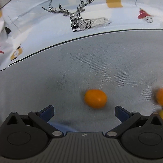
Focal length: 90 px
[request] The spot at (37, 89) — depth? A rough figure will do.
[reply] Depth: 19 cm.
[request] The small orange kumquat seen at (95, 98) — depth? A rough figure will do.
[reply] Depth: 15 cm.
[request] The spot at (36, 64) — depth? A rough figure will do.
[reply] Depth: 22 cm.
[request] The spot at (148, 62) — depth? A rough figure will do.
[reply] Depth: 17 cm.
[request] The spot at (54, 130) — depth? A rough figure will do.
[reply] Depth: 6 cm.
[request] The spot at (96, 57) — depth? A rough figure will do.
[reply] Depth: 19 cm.
